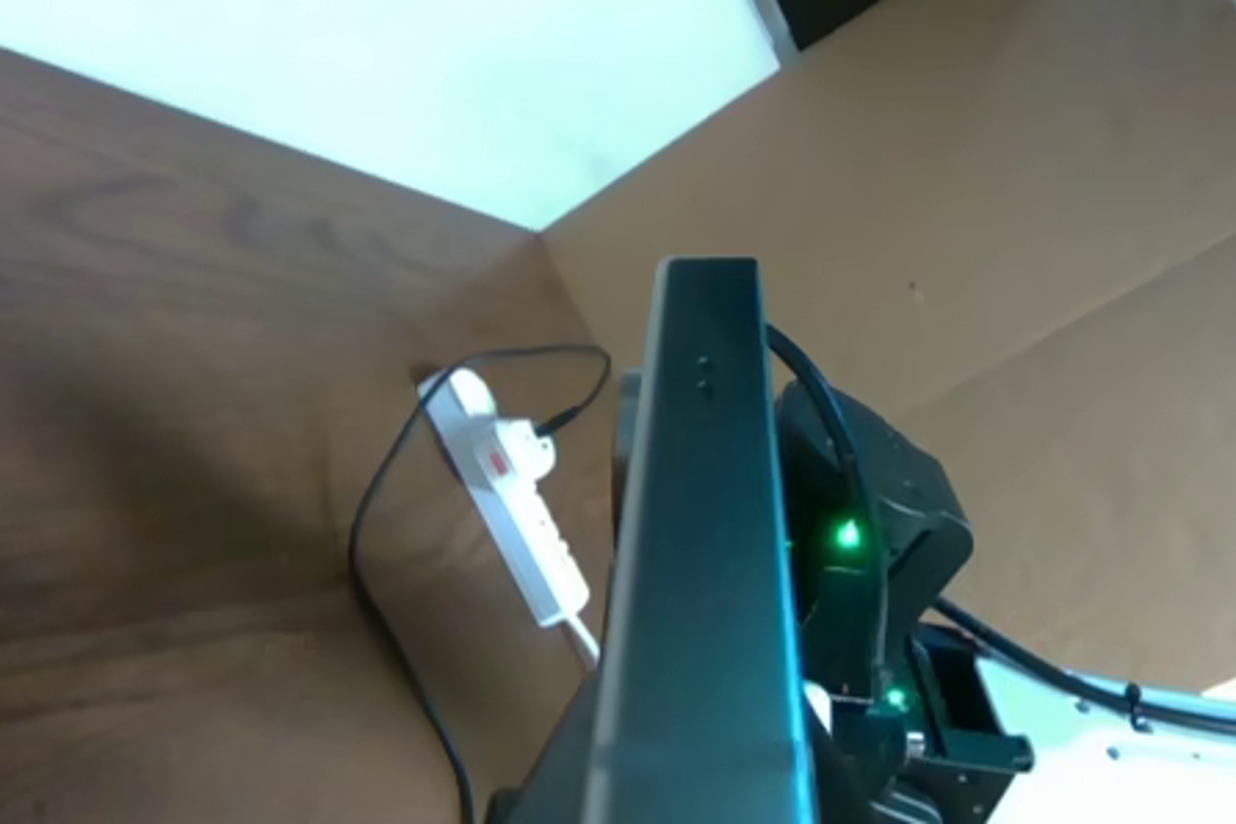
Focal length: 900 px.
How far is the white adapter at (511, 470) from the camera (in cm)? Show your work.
True size ≈ 20.2 cm
Edges: (459, 372), (583, 603)
Size in the image = √((583 − 459)² + (603 − 372)²) = 262 px
Depth = focal length × true size ÷ size in the image = 900 × 20.2 ÷ 262 = 69.4 cm
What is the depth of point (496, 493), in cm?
66.9
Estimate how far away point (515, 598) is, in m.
0.661
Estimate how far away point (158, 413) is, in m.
0.445
